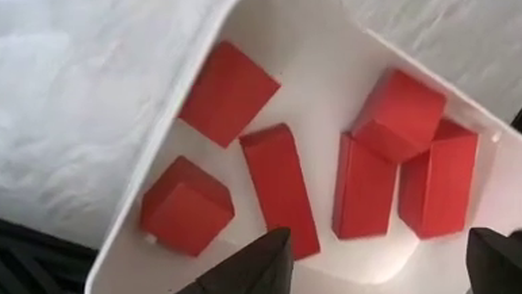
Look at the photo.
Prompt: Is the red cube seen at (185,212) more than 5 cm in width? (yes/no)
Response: No.

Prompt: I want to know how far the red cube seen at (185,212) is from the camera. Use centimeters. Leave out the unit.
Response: 18.8

